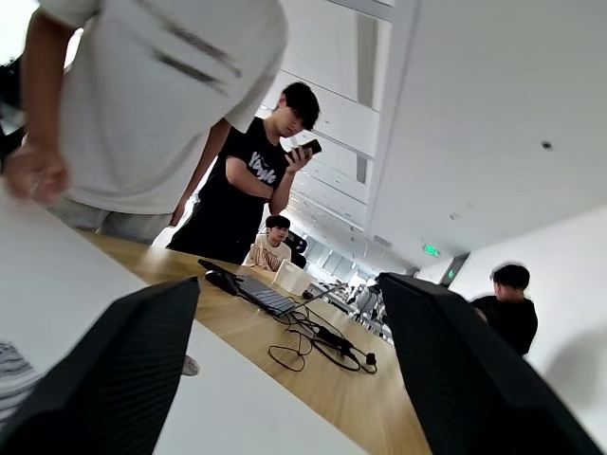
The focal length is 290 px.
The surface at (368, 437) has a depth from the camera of 18.8 inches.
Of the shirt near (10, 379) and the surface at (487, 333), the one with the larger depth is the shirt near (10, 379).
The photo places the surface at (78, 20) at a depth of 20.7 inches.
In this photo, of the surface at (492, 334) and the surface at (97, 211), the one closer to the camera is the surface at (492, 334).
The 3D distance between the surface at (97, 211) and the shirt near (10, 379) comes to 22.6 inches.
